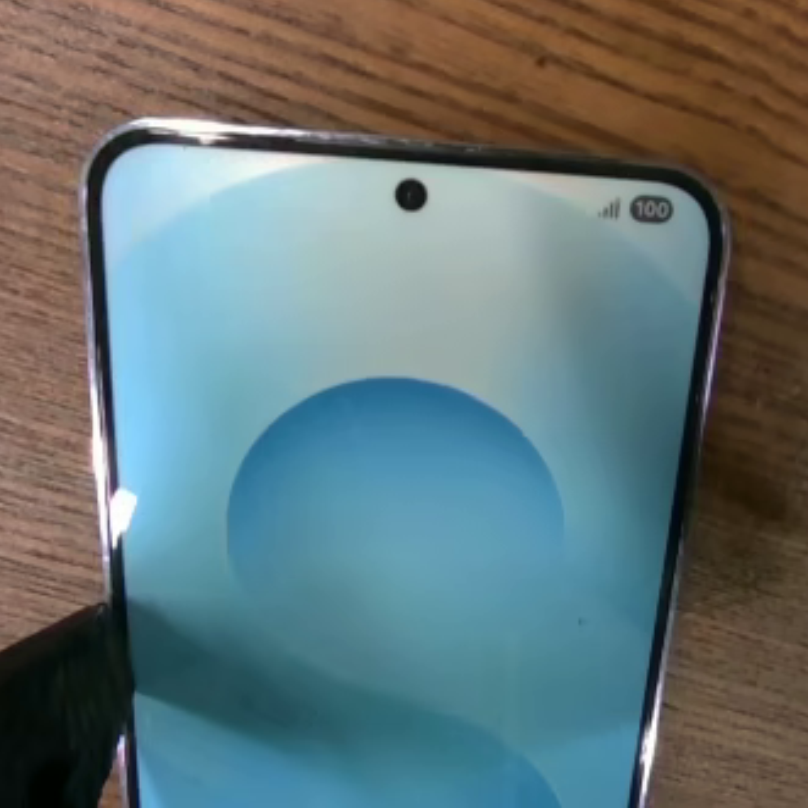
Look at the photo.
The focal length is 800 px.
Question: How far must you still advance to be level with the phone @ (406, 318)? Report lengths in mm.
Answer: 15 mm

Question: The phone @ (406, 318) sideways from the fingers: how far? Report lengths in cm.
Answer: 1.3 cm to the left

